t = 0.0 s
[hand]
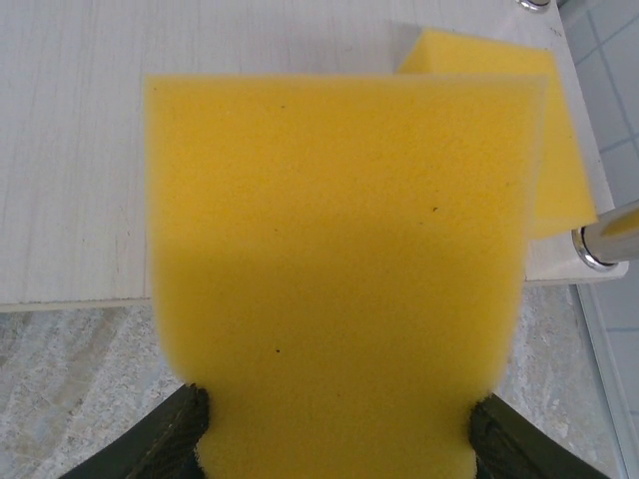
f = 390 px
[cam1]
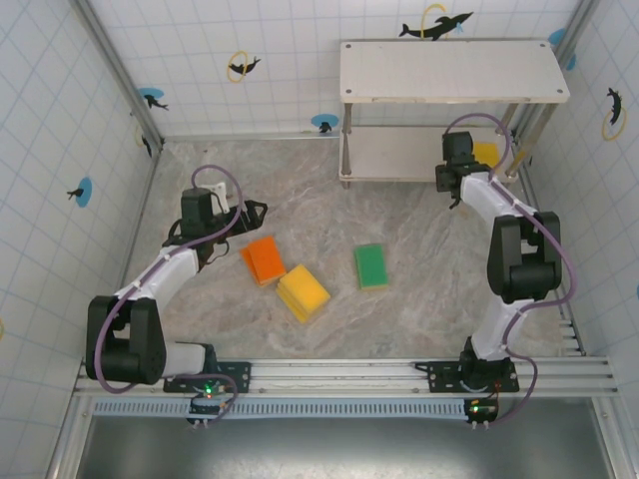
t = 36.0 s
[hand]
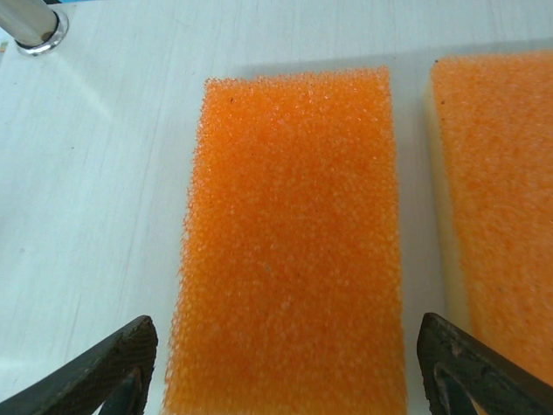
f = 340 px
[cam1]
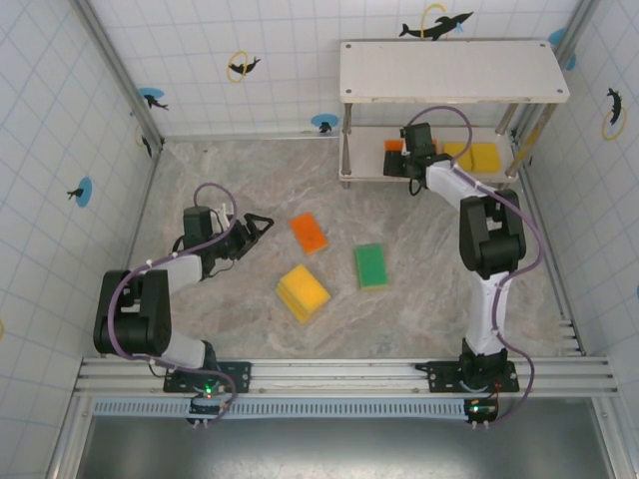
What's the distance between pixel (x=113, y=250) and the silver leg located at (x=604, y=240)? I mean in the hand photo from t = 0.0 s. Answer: 213 mm
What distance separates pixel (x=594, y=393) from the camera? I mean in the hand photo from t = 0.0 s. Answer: 253 mm
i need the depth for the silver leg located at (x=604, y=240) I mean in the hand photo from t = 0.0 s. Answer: 185 mm
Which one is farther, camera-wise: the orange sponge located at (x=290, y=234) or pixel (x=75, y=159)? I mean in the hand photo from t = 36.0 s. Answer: pixel (x=75, y=159)
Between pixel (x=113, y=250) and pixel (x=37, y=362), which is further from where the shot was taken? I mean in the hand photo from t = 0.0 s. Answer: pixel (x=37, y=362)
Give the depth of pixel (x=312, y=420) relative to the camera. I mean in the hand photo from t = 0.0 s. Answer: 75 mm
